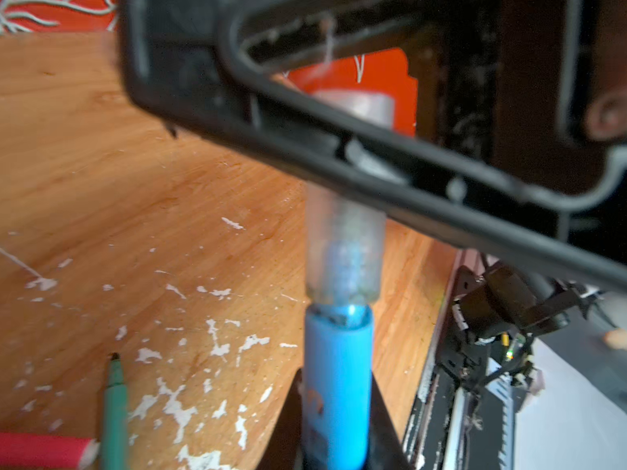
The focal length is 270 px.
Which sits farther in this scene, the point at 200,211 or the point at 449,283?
the point at 449,283

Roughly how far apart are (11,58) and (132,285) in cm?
36.0

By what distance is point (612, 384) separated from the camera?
445mm

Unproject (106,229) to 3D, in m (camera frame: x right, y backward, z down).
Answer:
(-0.215, -0.296, -0.006)

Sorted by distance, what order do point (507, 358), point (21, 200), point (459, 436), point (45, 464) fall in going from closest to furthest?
point (45, 464), point (21, 200), point (459, 436), point (507, 358)

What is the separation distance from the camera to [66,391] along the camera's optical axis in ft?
0.72

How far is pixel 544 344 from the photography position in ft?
1.45

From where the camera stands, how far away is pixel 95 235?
289mm

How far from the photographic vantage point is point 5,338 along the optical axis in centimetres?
22.4

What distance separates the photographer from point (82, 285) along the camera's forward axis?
261mm

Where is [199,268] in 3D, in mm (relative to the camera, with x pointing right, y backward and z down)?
(-124, -307, 34)

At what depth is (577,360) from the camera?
0.45 meters

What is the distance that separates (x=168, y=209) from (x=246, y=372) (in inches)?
7.84

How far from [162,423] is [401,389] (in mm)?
238

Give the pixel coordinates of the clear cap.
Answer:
(344, 253)

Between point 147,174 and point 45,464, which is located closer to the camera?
point 45,464

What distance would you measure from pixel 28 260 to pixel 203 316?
0.16 m

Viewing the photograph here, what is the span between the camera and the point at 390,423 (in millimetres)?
72

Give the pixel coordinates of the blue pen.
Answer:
[336, 371]
